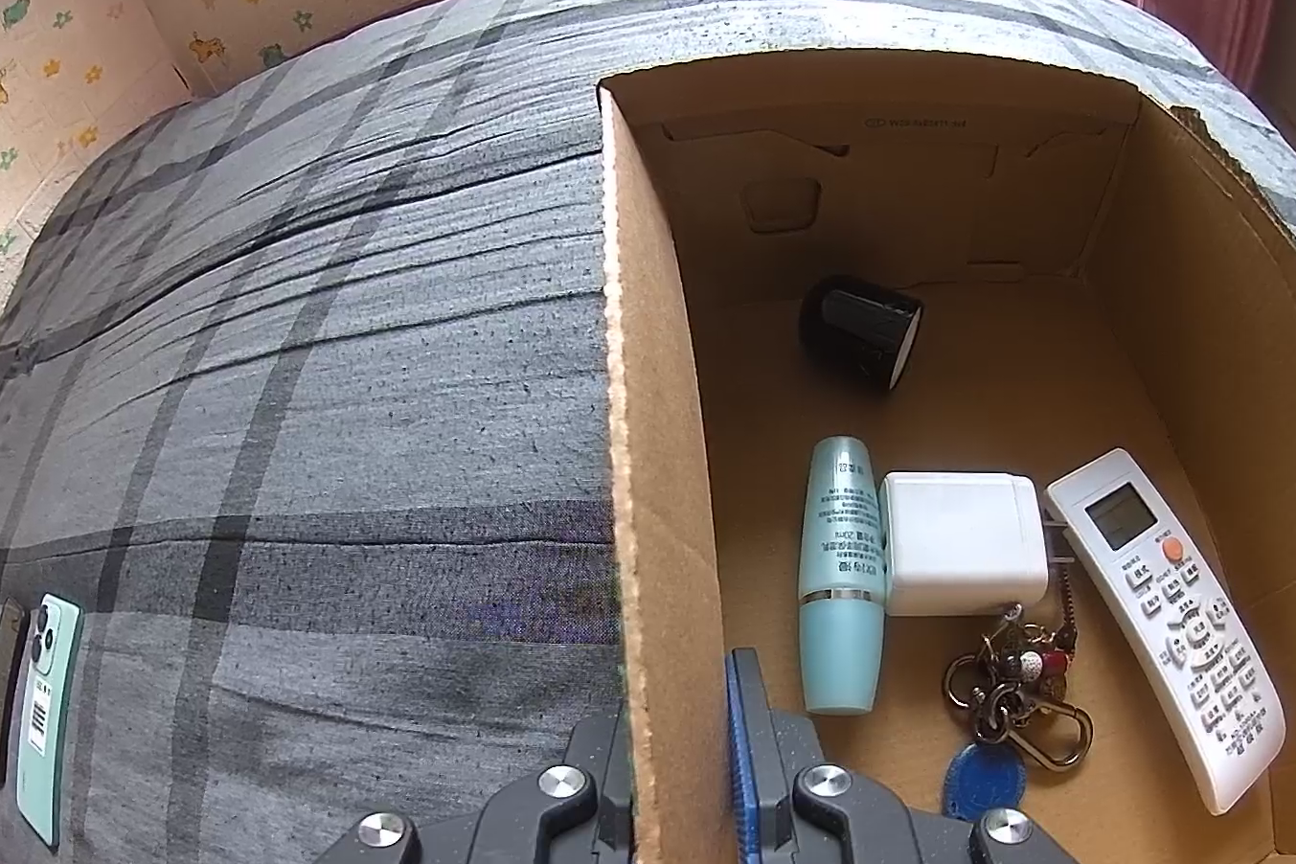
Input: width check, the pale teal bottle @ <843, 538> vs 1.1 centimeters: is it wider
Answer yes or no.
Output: yes
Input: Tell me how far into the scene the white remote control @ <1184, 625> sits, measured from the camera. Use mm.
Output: 141 millimeters
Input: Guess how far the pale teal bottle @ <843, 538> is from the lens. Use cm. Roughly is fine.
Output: 17 centimeters
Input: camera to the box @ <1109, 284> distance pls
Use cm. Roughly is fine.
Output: 21 centimeters
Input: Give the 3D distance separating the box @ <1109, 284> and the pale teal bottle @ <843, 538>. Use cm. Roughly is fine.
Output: 19 centimeters
